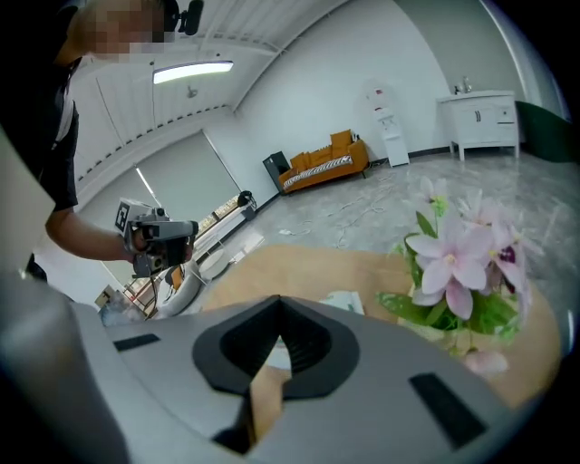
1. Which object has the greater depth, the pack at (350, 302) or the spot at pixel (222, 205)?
spot at pixel (222, 205)
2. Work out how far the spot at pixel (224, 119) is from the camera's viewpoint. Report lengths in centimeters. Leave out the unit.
282.3
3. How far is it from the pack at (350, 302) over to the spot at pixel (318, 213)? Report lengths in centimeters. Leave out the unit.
155.5
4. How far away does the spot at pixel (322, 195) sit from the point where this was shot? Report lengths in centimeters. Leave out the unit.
216.5
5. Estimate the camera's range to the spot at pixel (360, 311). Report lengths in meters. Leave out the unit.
0.205
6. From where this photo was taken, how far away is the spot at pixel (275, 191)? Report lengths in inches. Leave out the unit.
153.0
